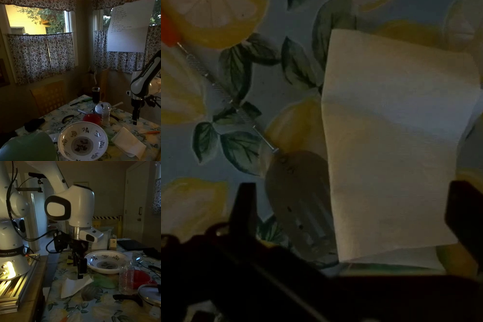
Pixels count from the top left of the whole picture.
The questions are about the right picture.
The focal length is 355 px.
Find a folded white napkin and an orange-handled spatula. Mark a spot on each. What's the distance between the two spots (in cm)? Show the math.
Folded white napkin: pixel (396, 157), depth ≈ 30.8 cm
Orange-handled spatula: pixel (294, 186), depth ≈ 31.0 cm
Gap in the image plane ≈ 9.2 cm
Depth gap = 31.0 − 30.8 = 0.2 cm
Straight-line distance = √(gap in the image plane² + depth gap²) = √(9.2² + 0.2²) = 9.2 cm
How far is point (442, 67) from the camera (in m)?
0.290
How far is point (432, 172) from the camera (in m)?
0.314
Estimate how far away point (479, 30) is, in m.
0.305
